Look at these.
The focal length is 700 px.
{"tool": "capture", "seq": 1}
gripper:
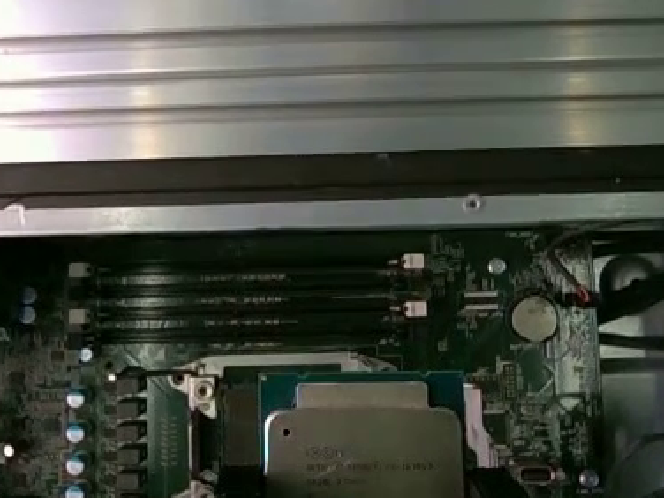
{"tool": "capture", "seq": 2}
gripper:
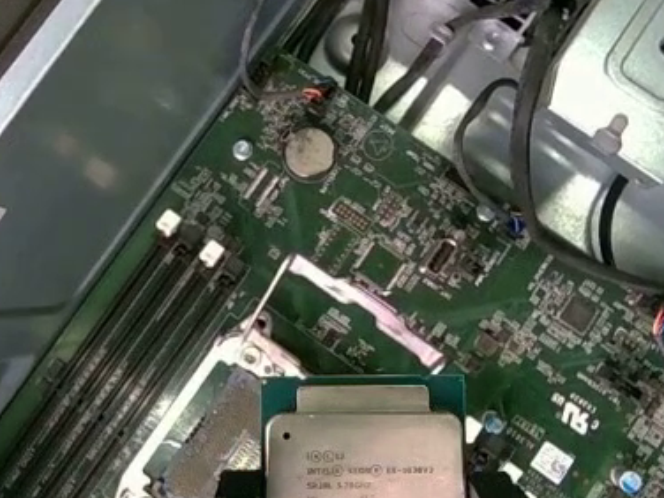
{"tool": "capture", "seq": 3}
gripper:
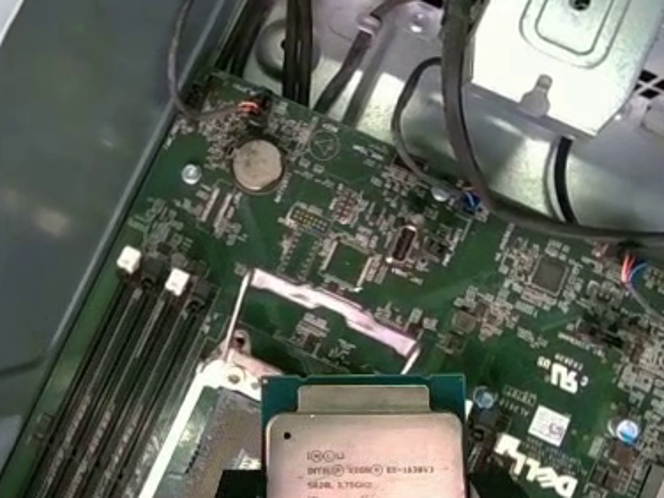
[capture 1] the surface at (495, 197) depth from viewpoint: 17.4cm
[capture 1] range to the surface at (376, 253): 32.0cm
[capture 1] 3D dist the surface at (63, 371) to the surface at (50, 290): 3.7cm
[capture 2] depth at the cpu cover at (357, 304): 27.8cm
